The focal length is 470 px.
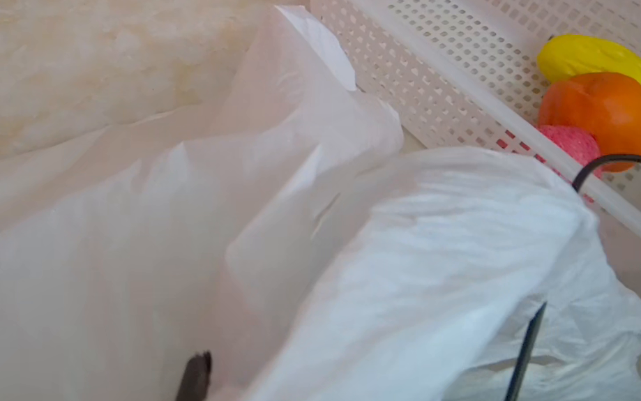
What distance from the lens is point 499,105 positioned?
0.331 metres

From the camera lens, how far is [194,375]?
71mm

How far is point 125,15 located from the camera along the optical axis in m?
0.422

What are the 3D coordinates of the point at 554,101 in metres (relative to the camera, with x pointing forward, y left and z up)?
(0.434, -0.185, 0.081)

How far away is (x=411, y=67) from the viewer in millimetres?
366

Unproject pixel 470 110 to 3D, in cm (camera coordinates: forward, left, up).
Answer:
(34.7, -9.8, 6.0)

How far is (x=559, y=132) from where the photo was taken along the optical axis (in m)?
0.398

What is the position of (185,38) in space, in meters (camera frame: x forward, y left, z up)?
(0.429, 0.132, 0.148)

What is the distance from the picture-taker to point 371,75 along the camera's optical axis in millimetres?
417

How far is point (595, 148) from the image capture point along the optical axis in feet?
1.324

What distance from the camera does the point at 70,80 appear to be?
371 mm

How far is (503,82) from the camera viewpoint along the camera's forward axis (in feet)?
1.638
